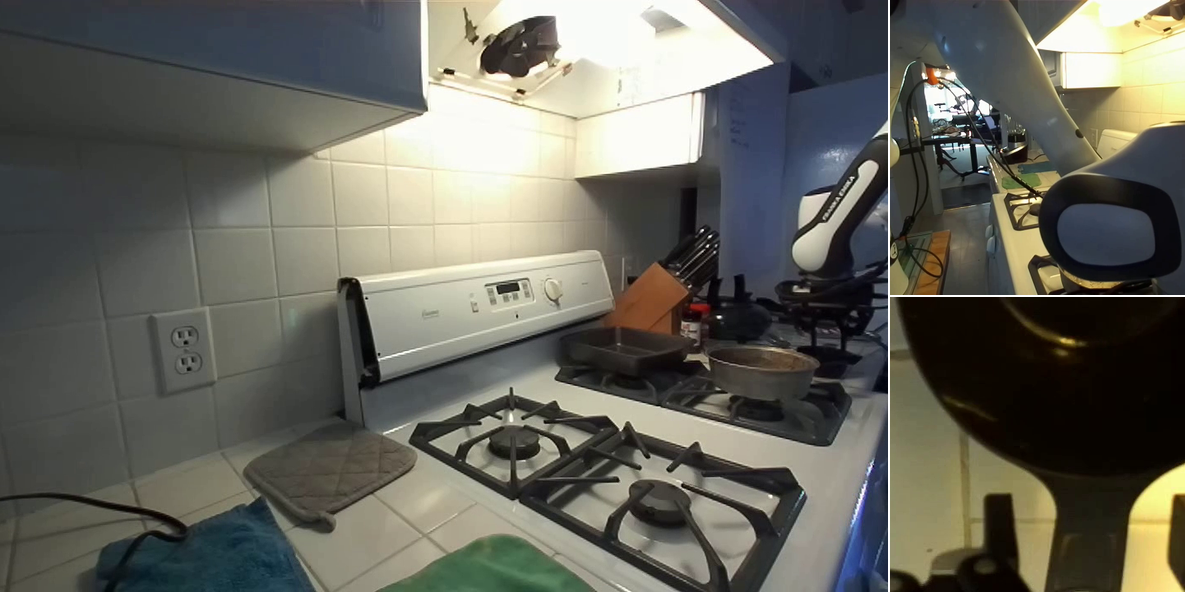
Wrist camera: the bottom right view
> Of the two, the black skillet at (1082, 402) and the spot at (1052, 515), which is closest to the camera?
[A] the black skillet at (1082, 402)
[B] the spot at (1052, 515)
A
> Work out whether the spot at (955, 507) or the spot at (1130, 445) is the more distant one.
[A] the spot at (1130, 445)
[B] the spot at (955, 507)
B
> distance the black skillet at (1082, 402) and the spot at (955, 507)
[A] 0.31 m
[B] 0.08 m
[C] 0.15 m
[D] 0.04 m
B
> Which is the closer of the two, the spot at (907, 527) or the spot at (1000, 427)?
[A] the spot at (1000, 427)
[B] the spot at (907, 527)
A
